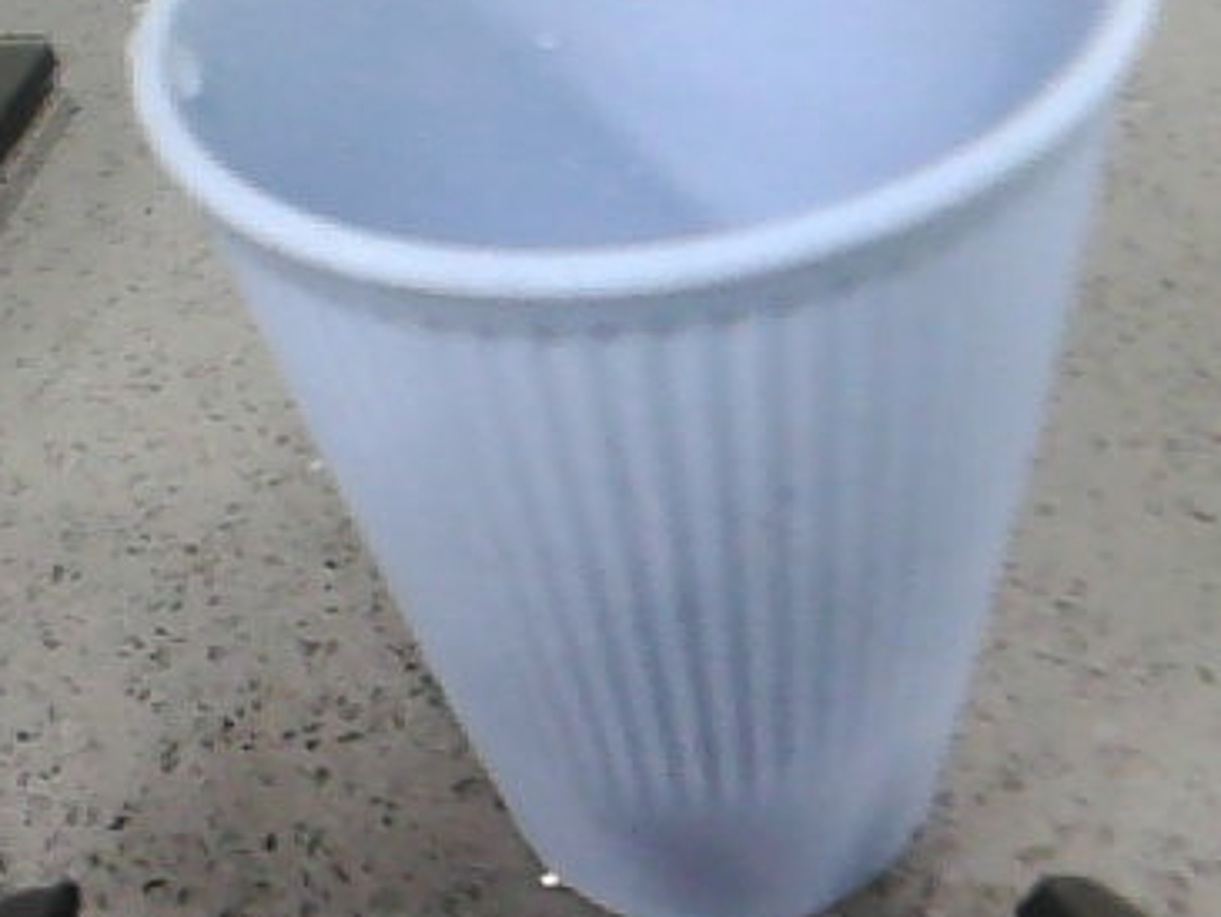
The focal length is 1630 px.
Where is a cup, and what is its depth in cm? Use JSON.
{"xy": [653, 326], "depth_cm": 11.3}
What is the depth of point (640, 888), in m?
0.19
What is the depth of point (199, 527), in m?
0.26
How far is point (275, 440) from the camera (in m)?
0.27
